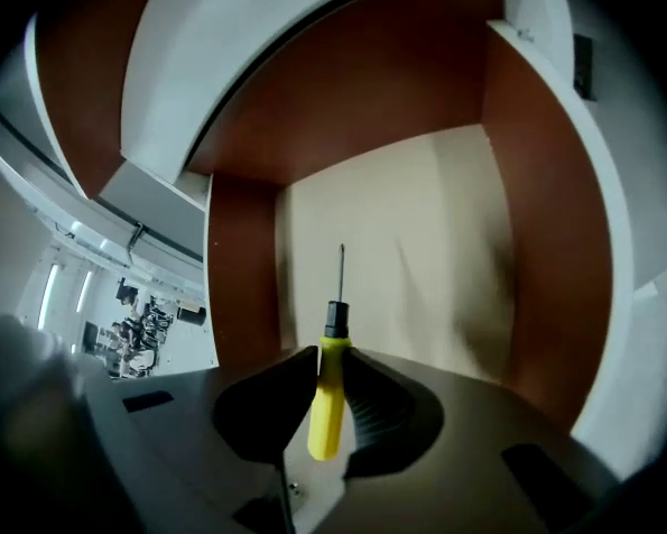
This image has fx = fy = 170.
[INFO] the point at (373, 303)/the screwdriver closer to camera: the screwdriver
